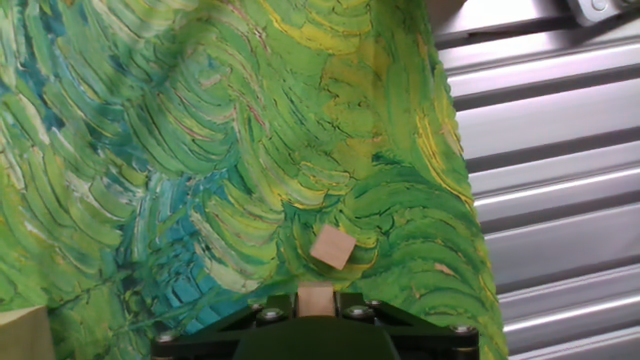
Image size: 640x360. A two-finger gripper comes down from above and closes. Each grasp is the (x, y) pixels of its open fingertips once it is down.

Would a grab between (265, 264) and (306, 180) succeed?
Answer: No

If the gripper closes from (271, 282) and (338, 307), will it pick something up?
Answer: No

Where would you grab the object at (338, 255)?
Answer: [[299, 227], [362, 260]]

